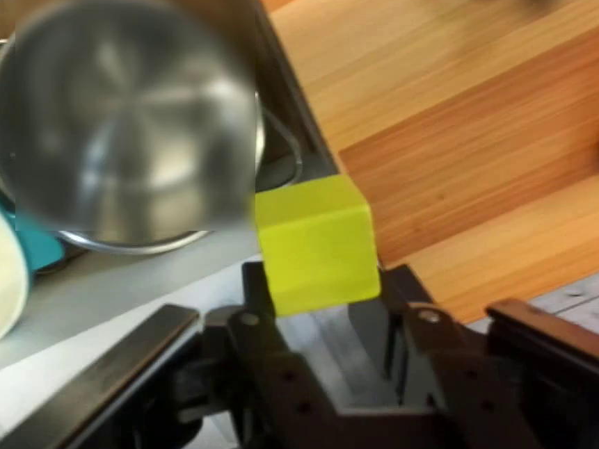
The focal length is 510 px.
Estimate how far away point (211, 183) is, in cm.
25.4
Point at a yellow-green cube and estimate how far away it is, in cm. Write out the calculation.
Position in the image: (319, 249)
Edges: (262, 255), (374, 232)
Size in pixels = √((374 - 262)² + (255 - 232)²) = 114 px
True size ≈ 3.0 cm
Distance from the camera = focal length · true size / size in pixels = 510 · 3.0 / 114 = 13.4 cm
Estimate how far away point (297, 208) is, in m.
0.139
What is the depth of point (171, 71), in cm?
22.8
